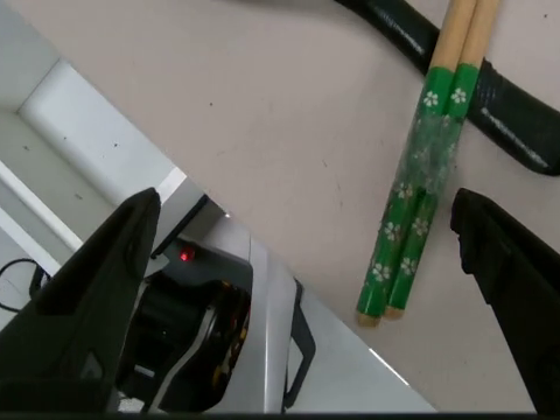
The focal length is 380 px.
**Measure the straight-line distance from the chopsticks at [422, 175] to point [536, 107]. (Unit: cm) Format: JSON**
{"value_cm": 5}

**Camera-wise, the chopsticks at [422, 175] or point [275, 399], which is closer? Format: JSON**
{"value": "chopsticks at [422, 175]"}

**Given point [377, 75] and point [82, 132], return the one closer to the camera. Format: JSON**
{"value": "point [377, 75]"}

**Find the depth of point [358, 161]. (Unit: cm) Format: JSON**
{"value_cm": 14}

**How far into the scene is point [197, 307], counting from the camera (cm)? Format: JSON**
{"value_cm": 77}

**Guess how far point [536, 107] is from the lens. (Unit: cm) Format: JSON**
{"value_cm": 12}

